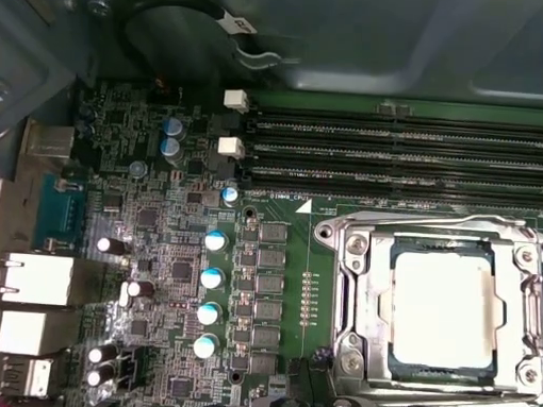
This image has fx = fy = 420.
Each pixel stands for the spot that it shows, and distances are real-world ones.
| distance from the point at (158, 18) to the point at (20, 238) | 95 mm |
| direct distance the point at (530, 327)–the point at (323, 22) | 143 mm |
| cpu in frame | 1 |
